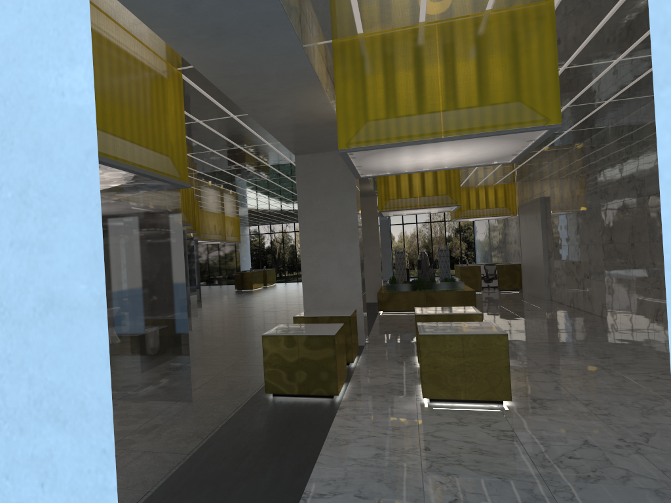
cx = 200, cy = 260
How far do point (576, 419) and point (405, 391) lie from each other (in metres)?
2.66

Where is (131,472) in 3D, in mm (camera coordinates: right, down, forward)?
(-837, 2579, 6783)

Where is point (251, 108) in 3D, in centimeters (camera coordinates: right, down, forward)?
(99, -287, 1059)

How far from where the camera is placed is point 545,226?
24656 mm

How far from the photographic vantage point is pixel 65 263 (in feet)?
2.93

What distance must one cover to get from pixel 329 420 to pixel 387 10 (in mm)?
6020

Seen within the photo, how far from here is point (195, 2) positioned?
6.16m

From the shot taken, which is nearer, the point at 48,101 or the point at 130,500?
the point at 48,101

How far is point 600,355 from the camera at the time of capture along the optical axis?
12.2m

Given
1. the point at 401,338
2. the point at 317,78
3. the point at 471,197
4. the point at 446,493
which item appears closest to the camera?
the point at 446,493

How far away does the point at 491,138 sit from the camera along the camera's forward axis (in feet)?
28.0

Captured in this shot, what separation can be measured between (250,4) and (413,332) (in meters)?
13.4

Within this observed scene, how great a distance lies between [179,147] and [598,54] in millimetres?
7860

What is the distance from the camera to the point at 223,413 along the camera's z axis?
917 cm

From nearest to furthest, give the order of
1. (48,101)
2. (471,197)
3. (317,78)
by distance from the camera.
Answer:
(48,101) < (317,78) < (471,197)

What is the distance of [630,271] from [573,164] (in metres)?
6.08

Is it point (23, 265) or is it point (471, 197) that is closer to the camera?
point (23, 265)

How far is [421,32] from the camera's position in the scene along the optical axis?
27.7 feet

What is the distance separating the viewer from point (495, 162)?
1093 centimetres

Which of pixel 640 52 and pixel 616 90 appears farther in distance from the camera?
pixel 616 90

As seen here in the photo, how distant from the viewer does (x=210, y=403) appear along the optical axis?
9.91 m

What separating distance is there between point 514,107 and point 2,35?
8.80 meters

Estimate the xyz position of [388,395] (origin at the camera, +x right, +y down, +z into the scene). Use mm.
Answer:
(3303, 2367, 9784)
